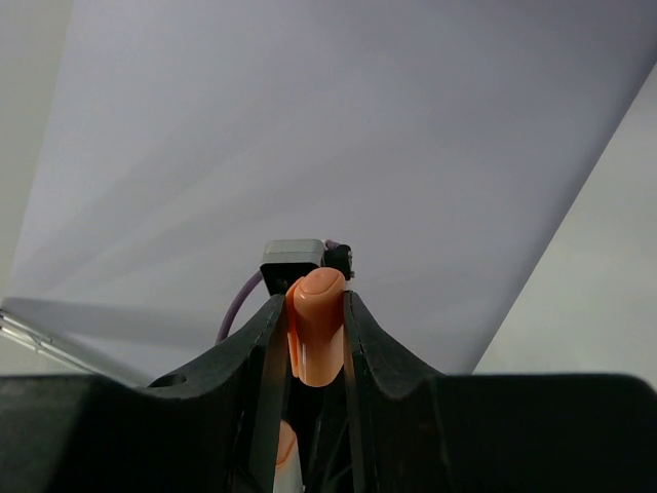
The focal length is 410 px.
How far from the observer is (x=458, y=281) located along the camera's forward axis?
0.705 metres

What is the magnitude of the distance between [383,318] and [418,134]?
326mm

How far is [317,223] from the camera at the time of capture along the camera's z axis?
0.709m

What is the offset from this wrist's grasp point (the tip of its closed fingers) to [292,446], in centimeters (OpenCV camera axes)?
(-1.3, 7.5, 4.4)

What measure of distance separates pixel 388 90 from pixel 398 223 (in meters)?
0.216

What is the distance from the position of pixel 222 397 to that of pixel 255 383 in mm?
22

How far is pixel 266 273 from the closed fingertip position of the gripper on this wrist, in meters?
0.129

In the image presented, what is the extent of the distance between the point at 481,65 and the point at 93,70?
0.637 m

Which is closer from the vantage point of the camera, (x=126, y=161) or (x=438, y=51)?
(x=438, y=51)

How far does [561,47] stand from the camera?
605mm

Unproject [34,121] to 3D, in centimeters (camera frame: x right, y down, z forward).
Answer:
(-52.7, -22.8, 71.4)

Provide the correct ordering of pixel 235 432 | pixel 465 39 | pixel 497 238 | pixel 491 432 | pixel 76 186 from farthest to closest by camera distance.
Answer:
pixel 76 186 > pixel 497 238 > pixel 465 39 > pixel 235 432 > pixel 491 432

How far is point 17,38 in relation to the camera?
2.224 feet

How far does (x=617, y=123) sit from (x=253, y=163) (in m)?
0.579

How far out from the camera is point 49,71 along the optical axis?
687mm

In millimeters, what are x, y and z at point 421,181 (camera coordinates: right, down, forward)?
(151, -113, 674)

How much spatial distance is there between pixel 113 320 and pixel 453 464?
0.886 m

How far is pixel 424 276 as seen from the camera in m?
0.711

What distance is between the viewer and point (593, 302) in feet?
1.569

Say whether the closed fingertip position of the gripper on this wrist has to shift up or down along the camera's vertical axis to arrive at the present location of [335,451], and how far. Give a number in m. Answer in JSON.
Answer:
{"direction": "down", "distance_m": 0.086}

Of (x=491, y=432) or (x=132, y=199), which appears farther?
(x=132, y=199)

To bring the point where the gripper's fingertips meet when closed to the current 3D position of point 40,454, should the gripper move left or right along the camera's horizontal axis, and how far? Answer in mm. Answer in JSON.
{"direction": "left", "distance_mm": 16}

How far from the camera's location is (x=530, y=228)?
669 millimetres

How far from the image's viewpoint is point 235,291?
2.435 feet

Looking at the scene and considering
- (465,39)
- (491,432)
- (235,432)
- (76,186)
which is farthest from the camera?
(76,186)

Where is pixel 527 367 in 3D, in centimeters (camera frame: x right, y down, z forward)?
(27.2, 16.3, 55.7)
